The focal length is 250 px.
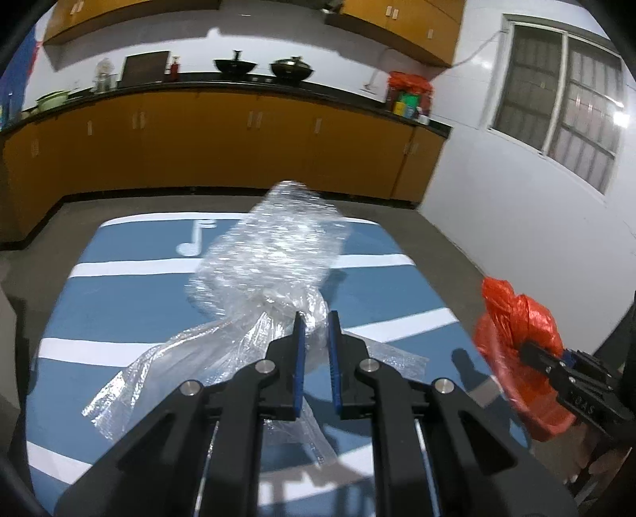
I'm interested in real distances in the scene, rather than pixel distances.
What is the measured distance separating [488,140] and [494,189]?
38.9 cm

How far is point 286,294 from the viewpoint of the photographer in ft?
0.477

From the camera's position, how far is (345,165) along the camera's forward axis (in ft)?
5.486

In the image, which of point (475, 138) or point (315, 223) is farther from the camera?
point (475, 138)

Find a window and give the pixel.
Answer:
[557, 99]

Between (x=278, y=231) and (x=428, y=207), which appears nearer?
(x=278, y=231)

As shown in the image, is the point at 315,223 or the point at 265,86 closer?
the point at 315,223

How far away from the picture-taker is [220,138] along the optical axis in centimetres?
129.9

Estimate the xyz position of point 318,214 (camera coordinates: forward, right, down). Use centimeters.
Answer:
(29.4, 0.2, -5.6)

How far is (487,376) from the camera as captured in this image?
242 millimetres

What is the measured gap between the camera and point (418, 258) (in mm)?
1469

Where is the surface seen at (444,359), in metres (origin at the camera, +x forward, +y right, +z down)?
(0.257, 0.159, 0.123)

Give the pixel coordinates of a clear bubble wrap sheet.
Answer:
(274,254)

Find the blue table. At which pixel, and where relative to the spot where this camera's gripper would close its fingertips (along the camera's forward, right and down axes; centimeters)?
[119, 294], offset (9.2, -23.7, 0.7)

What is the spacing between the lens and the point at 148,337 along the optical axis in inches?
7.76

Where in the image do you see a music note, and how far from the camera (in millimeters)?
(196, 238), 338 millimeters

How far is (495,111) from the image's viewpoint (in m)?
1.266

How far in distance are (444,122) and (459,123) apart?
17.7 centimetres

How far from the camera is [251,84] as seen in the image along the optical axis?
1.138m

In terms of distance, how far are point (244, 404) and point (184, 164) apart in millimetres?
1643

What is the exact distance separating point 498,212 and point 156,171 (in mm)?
2338
